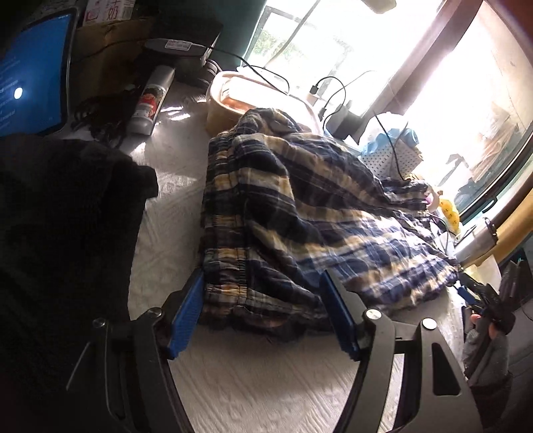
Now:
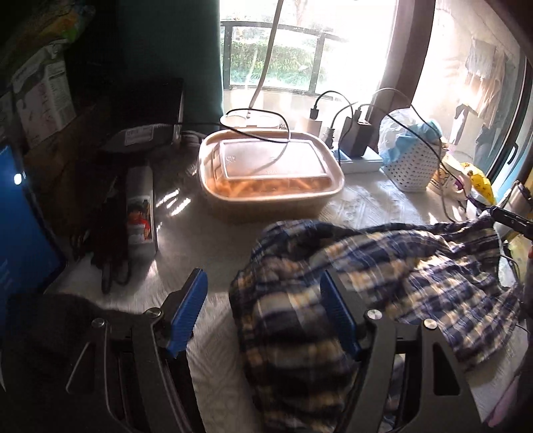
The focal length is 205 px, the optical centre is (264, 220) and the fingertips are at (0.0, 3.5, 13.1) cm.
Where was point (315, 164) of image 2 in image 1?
[303, 117]
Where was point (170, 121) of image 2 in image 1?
[205, 45]
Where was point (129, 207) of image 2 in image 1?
[146, 90]
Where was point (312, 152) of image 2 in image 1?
[303, 109]
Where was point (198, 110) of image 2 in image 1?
[223, 54]
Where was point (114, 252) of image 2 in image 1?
[116, 119]
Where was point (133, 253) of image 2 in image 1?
[133, 124]
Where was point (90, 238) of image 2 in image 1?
[93, 114]
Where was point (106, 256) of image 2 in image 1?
[106, 124]
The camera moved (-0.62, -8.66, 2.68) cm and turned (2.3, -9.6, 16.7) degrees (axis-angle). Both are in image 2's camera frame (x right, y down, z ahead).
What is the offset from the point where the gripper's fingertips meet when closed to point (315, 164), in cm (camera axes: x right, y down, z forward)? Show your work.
Match in image 1: (303, 117)
Lens distortion: too large to triangulate
Estimated depth ≈ 23.5 cm
Right of the camera ≈ 6.2 cm
Down from the camera ≈ -6.7 cm
Offset = (right, down, depth) - fingertips = (6.2, -6.7, 23.5) - (0.0, 3.5, 13.1) = (6.2, -10.2, 10.4) cm
Between the fingers? no
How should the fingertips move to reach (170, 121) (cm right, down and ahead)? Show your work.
Match in image 1: (205, 45)
Lens distortion: too large to triangulate
Estimated depth ≈ 18.9 cm
Right of the camera ≈ -10.4 cm
Down from the camera ≈ -10.9 cm
Offset = (right, down, depth) - fingertips = (-10.4, -10.9, 18.9) - (0.0, 3.5, 13.1) = (-10.4, -14.4, 5.8) cm
Between the fingers? no
